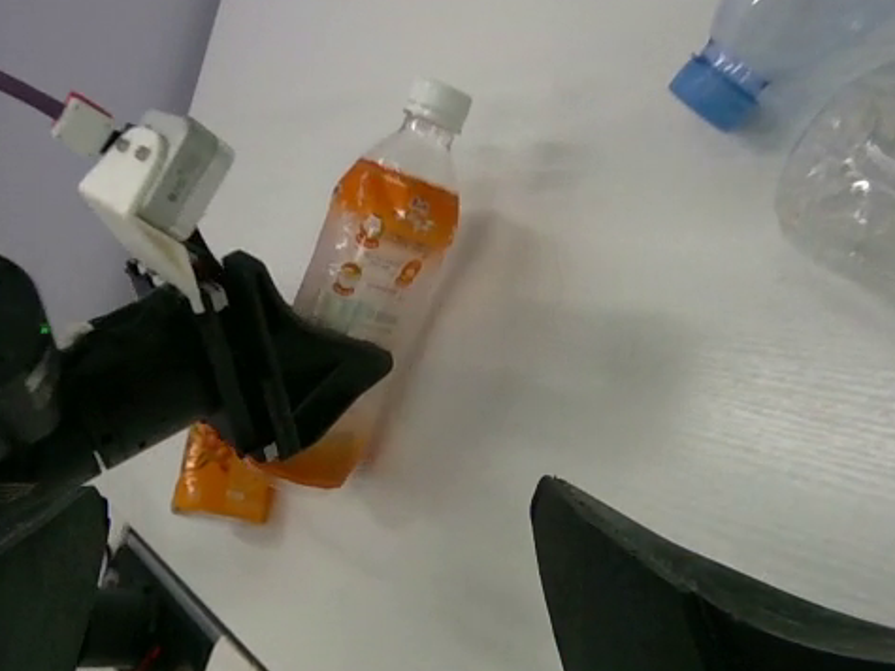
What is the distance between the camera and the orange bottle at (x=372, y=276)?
36.8 centimeters
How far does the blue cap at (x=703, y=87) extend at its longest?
3.1 centimeters
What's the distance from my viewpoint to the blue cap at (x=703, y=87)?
27.8 centimeters
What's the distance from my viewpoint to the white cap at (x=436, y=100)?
34.7 centimeters
